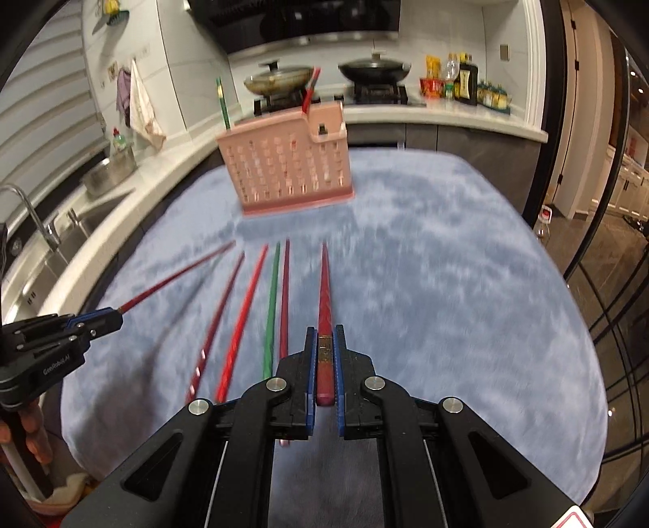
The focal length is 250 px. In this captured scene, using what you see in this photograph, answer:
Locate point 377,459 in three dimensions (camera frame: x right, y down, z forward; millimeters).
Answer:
(36, 133, 140)

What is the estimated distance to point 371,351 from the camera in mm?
204

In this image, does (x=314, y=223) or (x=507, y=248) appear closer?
(x=507, y=248)

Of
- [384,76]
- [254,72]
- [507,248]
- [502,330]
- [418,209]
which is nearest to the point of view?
[502,330]

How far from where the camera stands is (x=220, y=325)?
245 millimetres

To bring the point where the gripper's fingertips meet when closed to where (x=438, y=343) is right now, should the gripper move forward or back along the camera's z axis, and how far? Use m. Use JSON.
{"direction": "forward", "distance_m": 0.067}

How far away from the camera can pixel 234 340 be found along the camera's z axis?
22.4 centimetres

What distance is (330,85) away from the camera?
1.089 m

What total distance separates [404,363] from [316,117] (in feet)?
1.164

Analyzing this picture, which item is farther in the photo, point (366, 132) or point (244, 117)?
point (244, 117)

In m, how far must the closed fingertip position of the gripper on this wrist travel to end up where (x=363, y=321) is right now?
0.103

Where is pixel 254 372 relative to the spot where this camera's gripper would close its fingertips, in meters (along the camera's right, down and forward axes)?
(-0.065, 0.051, 0.076)

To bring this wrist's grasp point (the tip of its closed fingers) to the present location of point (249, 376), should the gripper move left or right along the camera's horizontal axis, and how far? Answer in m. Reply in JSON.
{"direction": "left", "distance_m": 0.069}

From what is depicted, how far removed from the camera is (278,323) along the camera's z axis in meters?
0.238

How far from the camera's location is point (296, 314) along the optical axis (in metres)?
0.243

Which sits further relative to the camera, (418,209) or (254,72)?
(254,72)

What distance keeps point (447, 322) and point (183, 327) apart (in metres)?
0.276

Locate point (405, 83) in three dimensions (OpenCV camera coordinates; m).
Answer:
(0.429, -1.032, 1.030)

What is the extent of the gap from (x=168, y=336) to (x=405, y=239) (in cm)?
30.3

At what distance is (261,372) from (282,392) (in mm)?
151

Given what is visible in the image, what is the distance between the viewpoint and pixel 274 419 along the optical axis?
0.202 ft

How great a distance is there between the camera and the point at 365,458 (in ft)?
0.468

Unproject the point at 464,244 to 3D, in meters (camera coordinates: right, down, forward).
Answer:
(0.167, -0.034, 0.269)

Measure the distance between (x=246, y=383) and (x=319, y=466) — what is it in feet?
0.315

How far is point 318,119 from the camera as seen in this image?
33.8 cm

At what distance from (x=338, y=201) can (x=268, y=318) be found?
0.707 feet

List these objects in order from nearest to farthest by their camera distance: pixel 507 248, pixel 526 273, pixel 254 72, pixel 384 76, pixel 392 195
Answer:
pixel 526 273
pixel 507 248
pixel 392 195
pixel 384 76
pixel 254 72
